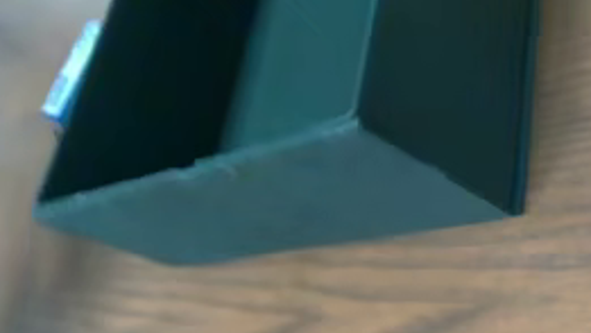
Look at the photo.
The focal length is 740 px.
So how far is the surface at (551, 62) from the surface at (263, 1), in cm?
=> 21.7 cm
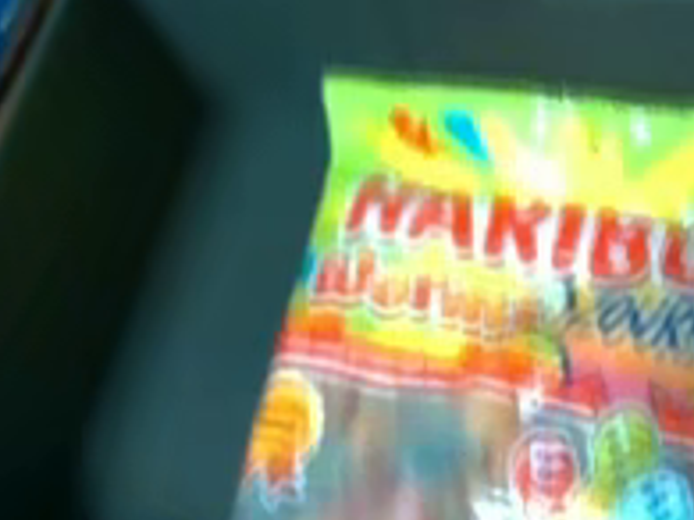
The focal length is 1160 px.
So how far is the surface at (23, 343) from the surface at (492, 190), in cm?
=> 12.7 cm
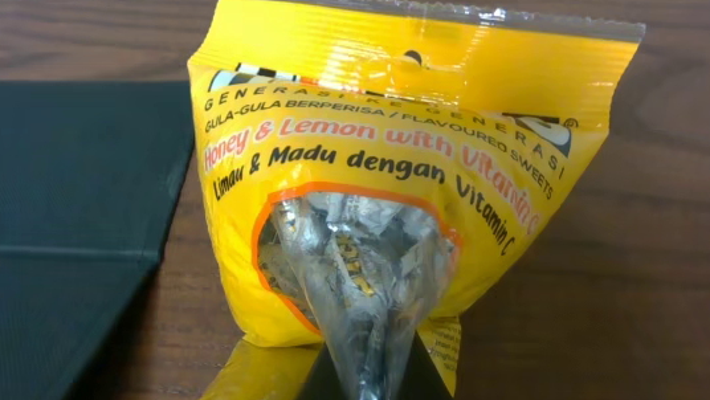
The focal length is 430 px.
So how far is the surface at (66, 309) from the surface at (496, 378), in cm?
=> 12.7 cm
